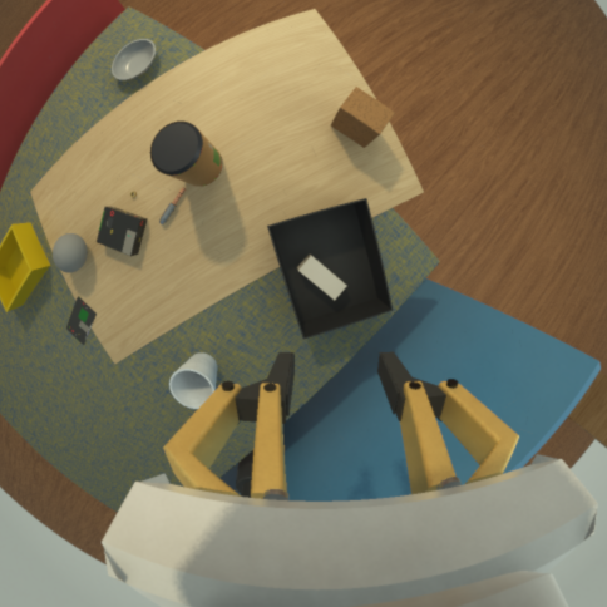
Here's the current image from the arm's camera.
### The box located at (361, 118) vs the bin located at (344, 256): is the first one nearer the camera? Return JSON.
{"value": true}

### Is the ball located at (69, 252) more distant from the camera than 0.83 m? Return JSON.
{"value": false}

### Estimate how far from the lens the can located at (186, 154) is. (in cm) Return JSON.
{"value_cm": 26.7}

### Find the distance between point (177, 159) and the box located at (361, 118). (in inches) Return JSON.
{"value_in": 9.2}

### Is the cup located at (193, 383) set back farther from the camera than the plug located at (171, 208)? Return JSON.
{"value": true}

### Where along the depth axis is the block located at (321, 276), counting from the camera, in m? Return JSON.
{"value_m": 0.409}

